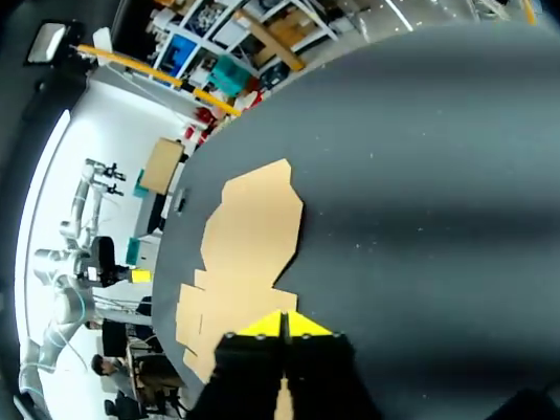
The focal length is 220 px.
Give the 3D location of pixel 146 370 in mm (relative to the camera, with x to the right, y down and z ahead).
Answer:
(-1353, 1553, 1432)

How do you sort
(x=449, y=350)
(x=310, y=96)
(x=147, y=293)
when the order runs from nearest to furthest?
(x=449, y=350) < (x=310, y=96) < (x=147, y=293)

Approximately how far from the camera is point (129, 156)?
104.56 inches

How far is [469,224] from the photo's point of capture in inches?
4.94

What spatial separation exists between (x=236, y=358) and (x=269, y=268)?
211 mm

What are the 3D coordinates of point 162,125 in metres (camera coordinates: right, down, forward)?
(-1.920, -1.435, 3.059)

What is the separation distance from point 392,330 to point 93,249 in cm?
53.5

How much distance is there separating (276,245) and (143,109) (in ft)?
12.45

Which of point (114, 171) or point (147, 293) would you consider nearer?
point (114, 171)

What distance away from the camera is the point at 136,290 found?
97.07 inches

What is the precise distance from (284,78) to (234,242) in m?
2.41

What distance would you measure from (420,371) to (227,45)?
3.09 metres

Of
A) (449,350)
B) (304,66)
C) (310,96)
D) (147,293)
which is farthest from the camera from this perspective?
(147,293)

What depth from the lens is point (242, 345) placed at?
0.07 metres

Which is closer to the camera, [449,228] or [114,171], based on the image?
[449,228]

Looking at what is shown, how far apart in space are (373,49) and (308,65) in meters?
2.10

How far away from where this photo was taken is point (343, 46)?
5.306ft

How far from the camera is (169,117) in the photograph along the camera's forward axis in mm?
3095

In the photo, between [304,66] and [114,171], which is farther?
[304,66]

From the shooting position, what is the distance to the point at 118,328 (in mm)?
1397

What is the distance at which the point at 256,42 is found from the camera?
2277mm

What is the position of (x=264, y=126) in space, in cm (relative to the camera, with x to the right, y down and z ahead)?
(-3.2, -17.1, 42.4)

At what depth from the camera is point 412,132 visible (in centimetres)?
18.8
